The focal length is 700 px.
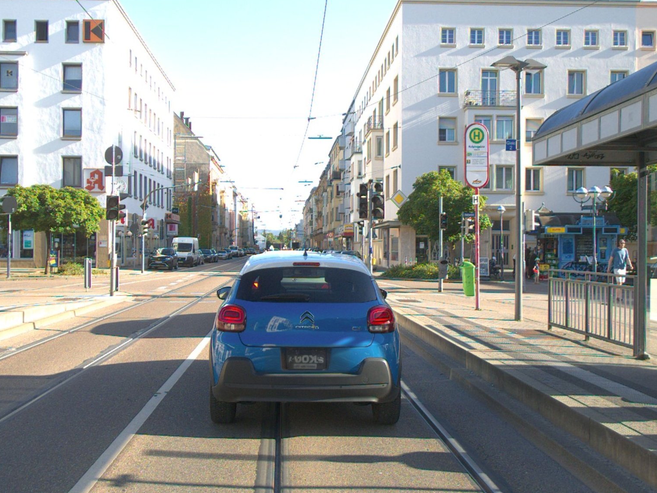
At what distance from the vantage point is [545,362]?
25.0 ft

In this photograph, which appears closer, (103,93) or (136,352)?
(136,352)

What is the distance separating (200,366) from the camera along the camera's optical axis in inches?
358

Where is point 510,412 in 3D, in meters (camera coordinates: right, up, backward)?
(1.65, -1.43, -6.41)

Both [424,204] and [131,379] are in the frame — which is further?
[424,204]

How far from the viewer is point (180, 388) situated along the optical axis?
299 inches

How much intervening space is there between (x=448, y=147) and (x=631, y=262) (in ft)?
87.7

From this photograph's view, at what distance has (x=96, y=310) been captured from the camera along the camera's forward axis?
17055mm

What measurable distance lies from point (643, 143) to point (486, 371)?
3.29m

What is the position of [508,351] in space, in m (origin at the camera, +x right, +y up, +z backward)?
(2.11, -1.18, -8.31)

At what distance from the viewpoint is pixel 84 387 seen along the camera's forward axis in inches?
302

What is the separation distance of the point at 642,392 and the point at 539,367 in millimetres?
1278

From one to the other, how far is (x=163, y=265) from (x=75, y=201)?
12.9 meters

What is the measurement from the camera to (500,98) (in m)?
49.0

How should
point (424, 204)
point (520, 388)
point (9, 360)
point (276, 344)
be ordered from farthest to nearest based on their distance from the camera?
point (424, 204)
point (9, 360)
point (520, 388)
point (276, 344)

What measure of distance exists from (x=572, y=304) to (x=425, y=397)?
4.20 metres

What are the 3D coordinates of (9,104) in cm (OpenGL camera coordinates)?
(-2155, 912, -4665)

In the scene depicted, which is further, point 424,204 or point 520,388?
point 424,204

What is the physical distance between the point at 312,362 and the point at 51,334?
8.21 metres

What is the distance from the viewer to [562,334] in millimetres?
10543

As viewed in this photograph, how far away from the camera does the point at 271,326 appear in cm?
582

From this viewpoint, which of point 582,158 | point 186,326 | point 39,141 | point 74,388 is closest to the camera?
point 74,388

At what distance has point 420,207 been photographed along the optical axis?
128 ft
